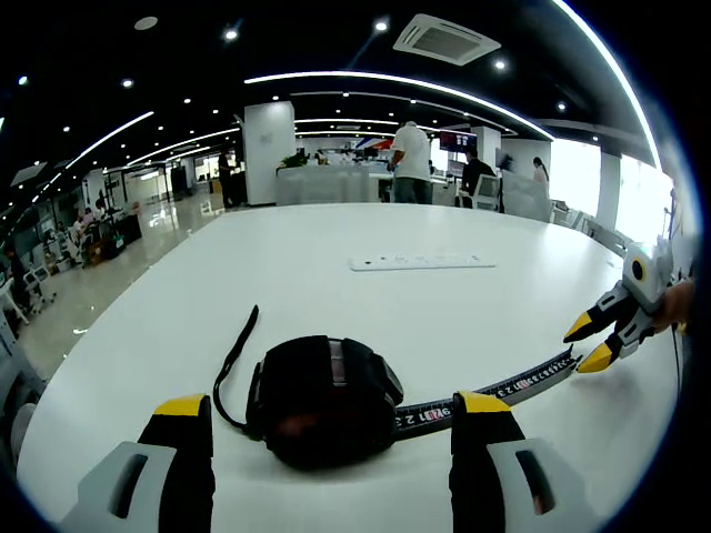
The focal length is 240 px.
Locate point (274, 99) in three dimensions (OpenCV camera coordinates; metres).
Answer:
(-1.493, -4.019, 3.865)

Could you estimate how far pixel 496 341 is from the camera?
22.1 cm

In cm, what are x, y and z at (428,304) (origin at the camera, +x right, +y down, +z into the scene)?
(11.0, 2.9, 29.0)

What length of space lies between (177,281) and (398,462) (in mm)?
422

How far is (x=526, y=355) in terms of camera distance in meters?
0.196

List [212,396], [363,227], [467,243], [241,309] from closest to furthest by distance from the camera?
[212,396] → [241,309] → [467,243] → [363,227]

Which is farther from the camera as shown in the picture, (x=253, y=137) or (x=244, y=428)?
(x=253, y=137)

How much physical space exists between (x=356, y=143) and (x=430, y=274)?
6057mm

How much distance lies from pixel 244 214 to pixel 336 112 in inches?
233.46

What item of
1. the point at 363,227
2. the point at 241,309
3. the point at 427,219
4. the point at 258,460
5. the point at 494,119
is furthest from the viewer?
the point at 494,119

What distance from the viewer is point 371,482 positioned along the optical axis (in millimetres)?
111

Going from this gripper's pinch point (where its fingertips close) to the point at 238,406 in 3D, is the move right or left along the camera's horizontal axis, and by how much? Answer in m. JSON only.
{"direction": "left", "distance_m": 0.090}

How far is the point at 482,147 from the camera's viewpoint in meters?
4.791

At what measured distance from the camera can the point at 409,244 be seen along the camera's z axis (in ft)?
1.580

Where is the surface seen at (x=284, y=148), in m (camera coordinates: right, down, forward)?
(-1.267, -2.927, 4.441)

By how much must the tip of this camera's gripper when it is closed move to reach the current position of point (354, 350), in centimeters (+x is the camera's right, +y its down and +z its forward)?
(0.2, -2.4, 0.1)

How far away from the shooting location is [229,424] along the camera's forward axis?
144 mm

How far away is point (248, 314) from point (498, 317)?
321 millimetres

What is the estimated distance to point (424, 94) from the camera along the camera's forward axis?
3.695 meters

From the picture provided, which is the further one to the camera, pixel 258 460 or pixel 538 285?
pixel 538 285

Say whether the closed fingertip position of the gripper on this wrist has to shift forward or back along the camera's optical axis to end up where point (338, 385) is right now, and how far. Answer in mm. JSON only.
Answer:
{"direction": "back", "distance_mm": 20}

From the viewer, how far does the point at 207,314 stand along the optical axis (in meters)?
0.269

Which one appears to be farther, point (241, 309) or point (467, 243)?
point (467, 243)

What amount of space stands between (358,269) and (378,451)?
285mm

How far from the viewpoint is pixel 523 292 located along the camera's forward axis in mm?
312

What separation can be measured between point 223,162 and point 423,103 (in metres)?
4.892

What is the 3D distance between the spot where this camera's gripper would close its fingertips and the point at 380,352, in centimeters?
11.0
